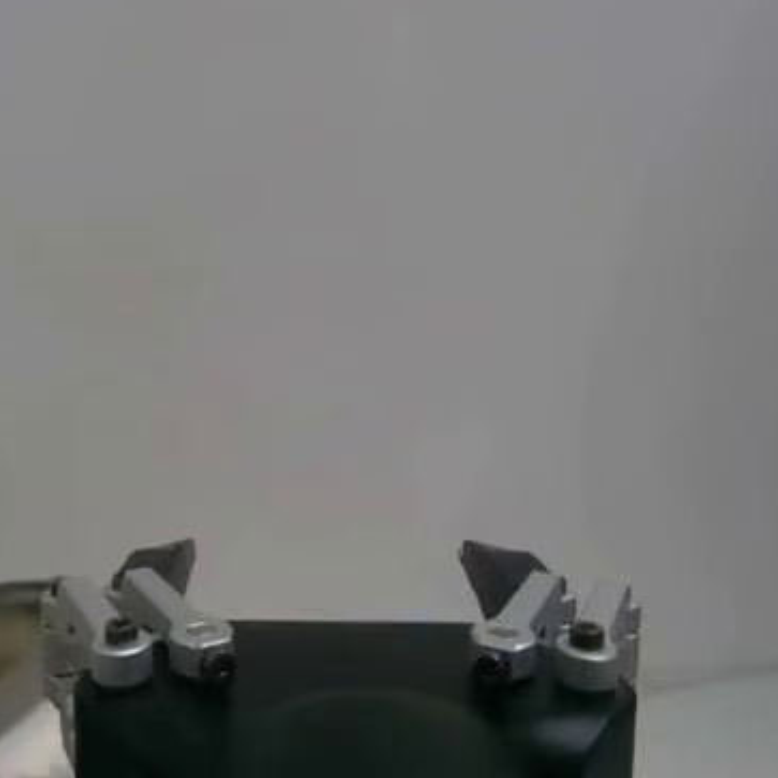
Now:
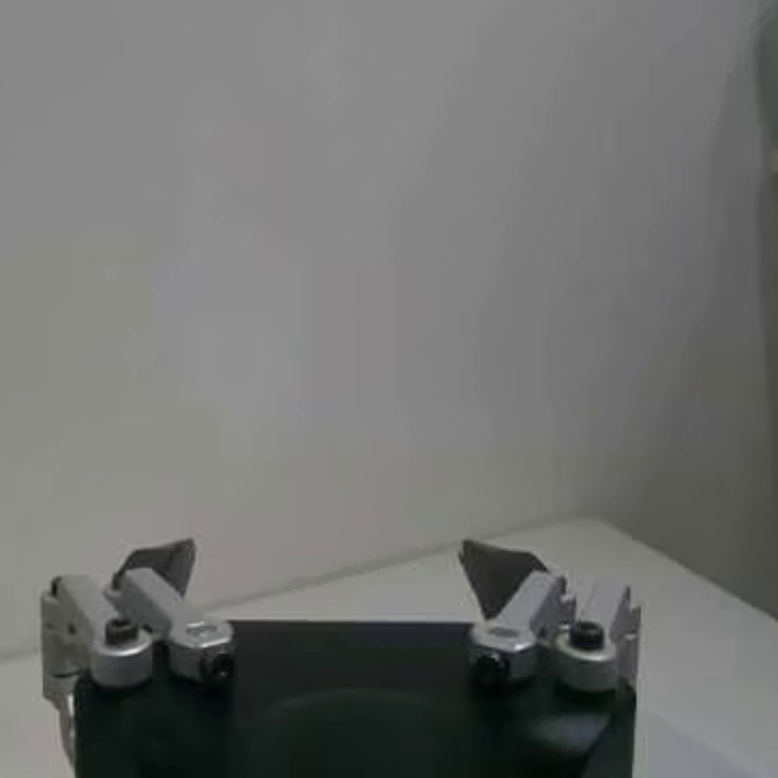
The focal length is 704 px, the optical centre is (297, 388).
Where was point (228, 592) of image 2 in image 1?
hidden
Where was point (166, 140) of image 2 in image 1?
[387, 236]
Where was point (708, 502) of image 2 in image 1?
out of view
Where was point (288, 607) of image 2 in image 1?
hidden
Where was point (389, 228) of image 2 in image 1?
[630, 319]
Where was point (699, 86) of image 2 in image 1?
out of view
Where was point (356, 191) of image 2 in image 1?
[593, 280]
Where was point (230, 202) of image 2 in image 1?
[453, 297]
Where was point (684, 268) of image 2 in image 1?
out of view
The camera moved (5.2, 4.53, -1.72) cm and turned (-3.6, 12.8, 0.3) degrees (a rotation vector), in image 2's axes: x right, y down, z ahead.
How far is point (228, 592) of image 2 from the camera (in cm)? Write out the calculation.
In image 1: hidden, so can't triangulate
Estimated depth ≈ 60.9 cm
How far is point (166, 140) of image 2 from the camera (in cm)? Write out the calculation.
In image 1: (387, 236)
Lens distortion: small
With the camera's turn undone = (387, 236) rotated by (3.6, -12.8, -0.3) degrees = (228, 189)
Parallax in x = 228 - 166 = 62 px
Pixels from centre = 228 - 297 = -69 px
Depth = (focal length * move right - pixels from centre * move ahead) / parallax = (704 * 5.2 - (-69) * (-1.72)) / 62 = (3660.8 - 118.68) / 62 = 3542.12 / 62 = 57.1 cm
